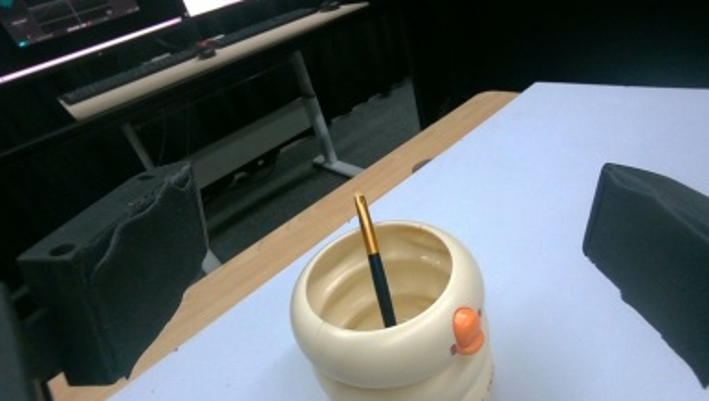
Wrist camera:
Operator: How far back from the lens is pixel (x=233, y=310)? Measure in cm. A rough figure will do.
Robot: 37cm.
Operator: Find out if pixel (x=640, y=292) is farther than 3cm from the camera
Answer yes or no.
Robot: Yes.
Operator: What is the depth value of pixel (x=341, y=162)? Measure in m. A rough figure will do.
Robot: 2.12m.
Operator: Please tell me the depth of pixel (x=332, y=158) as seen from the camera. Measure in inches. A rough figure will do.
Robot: 80in.
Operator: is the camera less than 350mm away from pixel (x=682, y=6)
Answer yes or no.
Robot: No.
